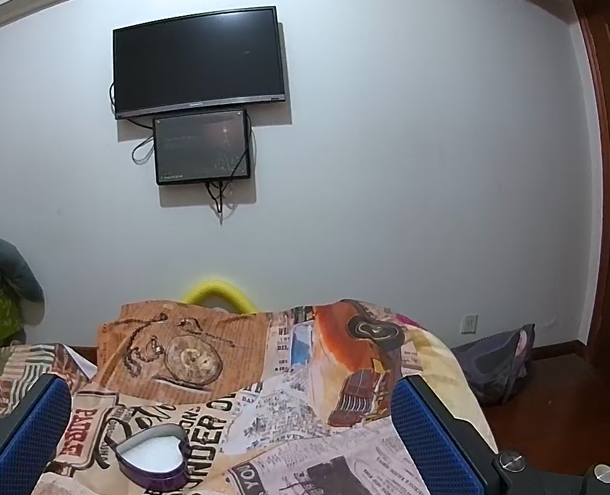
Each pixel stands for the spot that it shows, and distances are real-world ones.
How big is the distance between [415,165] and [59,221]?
166.2 cm

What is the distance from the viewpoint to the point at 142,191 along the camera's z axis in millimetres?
1570

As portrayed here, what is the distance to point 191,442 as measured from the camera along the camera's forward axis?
475mm

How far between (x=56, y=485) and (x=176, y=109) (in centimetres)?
145.5

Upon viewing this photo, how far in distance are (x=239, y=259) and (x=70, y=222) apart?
82.5cm

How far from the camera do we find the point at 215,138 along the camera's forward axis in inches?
58.62

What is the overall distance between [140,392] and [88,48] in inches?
63.45

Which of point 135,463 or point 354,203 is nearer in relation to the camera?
point 135,463

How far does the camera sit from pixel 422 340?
0.846m

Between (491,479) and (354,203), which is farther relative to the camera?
(354,203)

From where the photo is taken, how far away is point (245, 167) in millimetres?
1518

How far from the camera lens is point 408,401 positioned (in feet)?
0.339

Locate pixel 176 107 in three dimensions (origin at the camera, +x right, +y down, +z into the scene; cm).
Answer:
(-50.8, -59.0, 145.8)

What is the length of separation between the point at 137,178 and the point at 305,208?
0.744 m

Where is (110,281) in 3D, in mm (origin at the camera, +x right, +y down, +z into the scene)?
(-894, 154, 1617)

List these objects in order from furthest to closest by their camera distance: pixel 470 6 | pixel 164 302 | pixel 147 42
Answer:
pixel 470 6
pixel 147 42
pixel 164 302

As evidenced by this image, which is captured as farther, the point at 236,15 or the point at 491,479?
the point at 236,15

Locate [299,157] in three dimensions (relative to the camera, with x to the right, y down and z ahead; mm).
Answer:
(-16, -379, 1597)

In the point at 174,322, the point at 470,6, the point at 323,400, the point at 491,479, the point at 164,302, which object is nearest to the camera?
the point at 491,479

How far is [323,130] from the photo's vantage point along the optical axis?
1587 mm

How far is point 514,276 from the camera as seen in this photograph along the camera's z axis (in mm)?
1757

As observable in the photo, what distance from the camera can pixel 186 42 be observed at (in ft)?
4.652

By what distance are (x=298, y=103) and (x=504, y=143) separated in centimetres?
100.8
